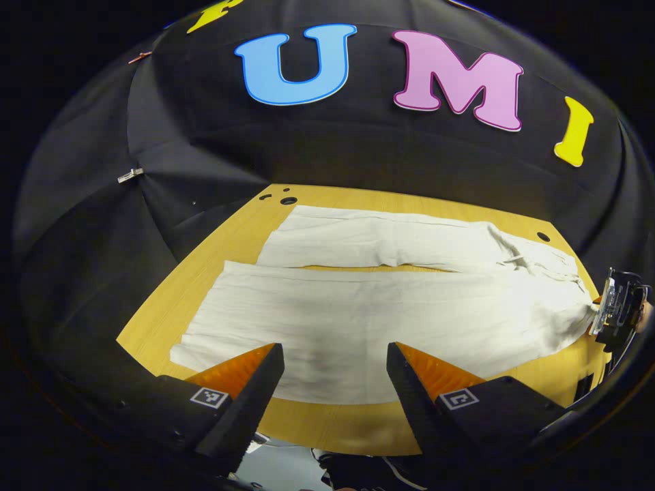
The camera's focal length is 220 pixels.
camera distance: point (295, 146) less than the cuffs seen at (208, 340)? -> no
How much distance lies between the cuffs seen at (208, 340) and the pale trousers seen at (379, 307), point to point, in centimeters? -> 28.2cm
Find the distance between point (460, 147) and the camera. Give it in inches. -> 17.3in
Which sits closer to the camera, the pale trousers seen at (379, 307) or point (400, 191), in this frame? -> the pale trousers seen at (379, 307)
